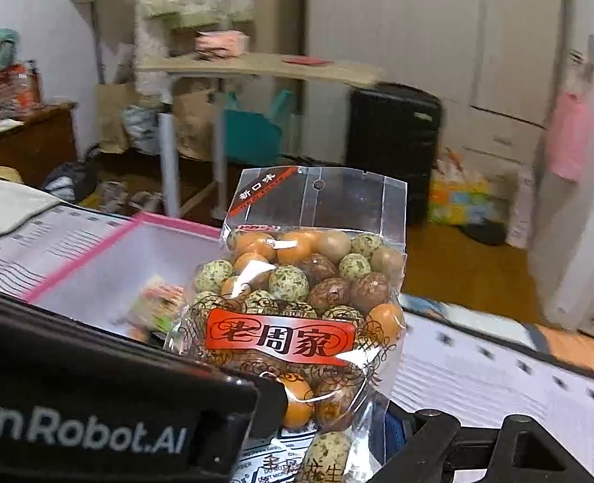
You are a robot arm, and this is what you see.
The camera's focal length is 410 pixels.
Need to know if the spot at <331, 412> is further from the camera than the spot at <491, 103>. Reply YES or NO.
NO
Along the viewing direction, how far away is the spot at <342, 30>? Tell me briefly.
It's roughly 1.50 meters from the lens.
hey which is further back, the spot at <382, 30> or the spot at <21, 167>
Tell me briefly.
The more distant is the spot at <382, 30>.
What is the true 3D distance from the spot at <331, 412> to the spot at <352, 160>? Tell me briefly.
Estimated: 1.53 meters.
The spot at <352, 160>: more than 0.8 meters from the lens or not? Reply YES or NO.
YES
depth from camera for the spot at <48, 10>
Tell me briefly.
It's about 1.35 meters away.
